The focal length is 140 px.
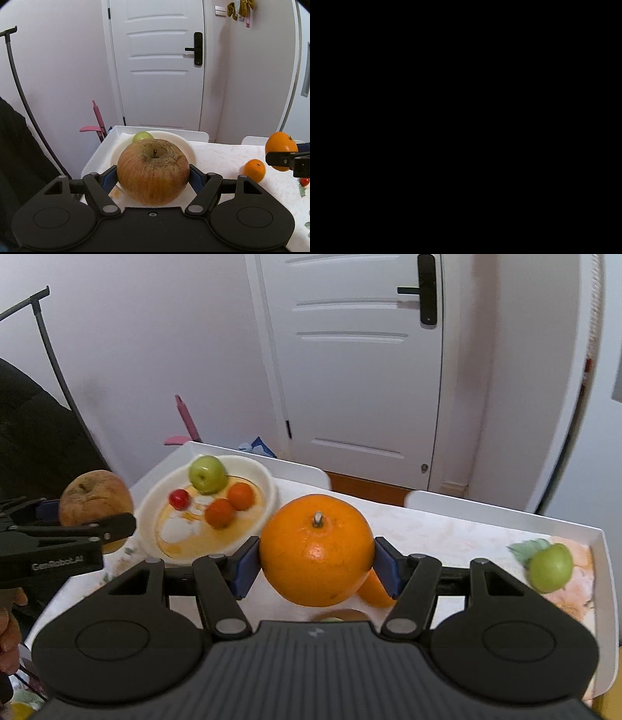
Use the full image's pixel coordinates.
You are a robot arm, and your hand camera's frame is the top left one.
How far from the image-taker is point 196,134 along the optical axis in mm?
377

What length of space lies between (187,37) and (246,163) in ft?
3.333

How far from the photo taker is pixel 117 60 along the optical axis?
1.113 metres

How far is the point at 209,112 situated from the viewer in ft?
4.057

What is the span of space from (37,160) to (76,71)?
0.616m

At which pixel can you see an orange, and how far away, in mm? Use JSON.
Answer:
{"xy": [254, 170], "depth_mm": 249}

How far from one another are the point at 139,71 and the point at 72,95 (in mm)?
608

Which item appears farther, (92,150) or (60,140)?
(92,150)

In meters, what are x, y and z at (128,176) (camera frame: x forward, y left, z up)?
(0.113, 0.021, -0.034)

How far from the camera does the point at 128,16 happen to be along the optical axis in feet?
2.843

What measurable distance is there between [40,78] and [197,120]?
1267mm

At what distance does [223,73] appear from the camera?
99.5cm

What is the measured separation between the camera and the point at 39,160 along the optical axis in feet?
1.478

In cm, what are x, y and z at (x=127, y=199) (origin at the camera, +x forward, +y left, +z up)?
(26.3, 5.3, -12.9)

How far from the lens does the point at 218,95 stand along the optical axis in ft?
3.666

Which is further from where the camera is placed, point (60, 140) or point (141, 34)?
point (141, 34)

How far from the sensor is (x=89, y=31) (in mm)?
779

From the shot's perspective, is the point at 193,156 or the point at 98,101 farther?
the point at 98,101
